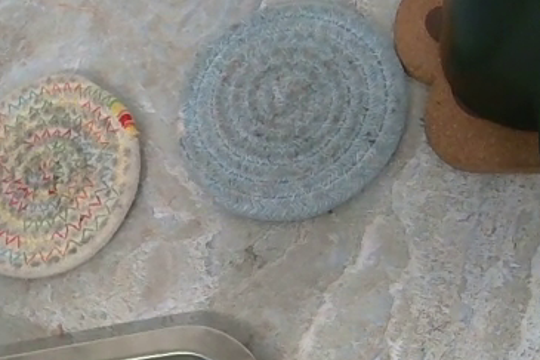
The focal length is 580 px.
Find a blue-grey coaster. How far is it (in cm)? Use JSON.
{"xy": [293, 114], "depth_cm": 25.7}
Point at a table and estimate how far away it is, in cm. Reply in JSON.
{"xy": [486, 314], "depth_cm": 21.5}
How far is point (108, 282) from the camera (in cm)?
26.2
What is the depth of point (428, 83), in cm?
24.7
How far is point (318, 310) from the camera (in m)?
0.232
